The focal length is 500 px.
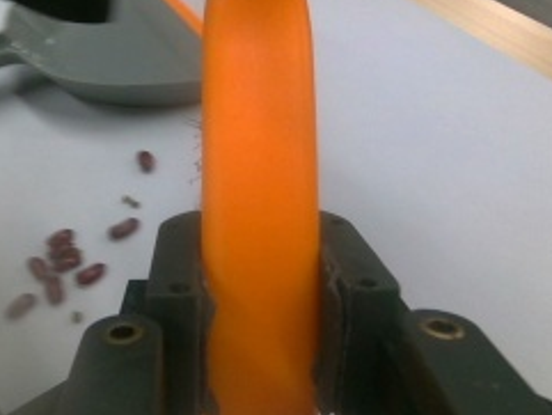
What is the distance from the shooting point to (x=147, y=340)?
6.6cm

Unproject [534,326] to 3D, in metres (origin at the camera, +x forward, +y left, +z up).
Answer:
(0.257, -0.123, -0.058)

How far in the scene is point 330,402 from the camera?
0.081 metres

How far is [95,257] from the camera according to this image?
0.835 ft

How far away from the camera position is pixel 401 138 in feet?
1.105

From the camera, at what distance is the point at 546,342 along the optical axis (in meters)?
0.251

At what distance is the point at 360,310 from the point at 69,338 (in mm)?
191

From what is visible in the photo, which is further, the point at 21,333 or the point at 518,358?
the point at 518,358

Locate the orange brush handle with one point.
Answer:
(259, 120)

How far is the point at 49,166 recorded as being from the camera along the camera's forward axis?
29.4cm

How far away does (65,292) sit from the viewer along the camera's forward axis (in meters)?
0.239

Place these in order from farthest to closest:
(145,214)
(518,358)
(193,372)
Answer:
(145,214) → (518,358) → (193,372)

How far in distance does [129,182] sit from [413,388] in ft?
0.826

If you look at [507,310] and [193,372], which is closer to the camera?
[193,372]

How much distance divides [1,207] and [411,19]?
0.350 metres

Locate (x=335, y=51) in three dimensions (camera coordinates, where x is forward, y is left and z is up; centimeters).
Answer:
(39.6, -4.4, 12.0)

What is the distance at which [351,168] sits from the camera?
1.035 ft

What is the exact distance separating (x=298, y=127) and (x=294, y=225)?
0.016 meters
